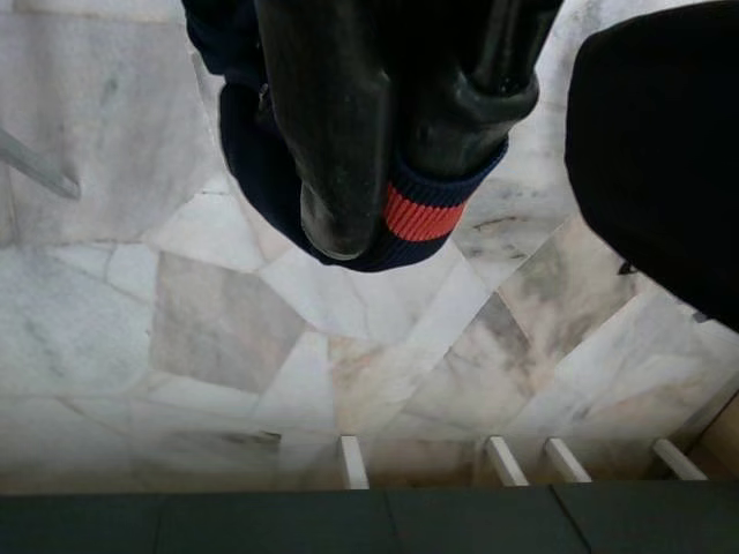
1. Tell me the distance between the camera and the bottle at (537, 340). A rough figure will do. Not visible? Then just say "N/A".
N/A
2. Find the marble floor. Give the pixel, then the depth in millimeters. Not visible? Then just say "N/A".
(381, 359), 982 mm
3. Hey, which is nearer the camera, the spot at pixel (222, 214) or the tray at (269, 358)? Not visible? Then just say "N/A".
N/A
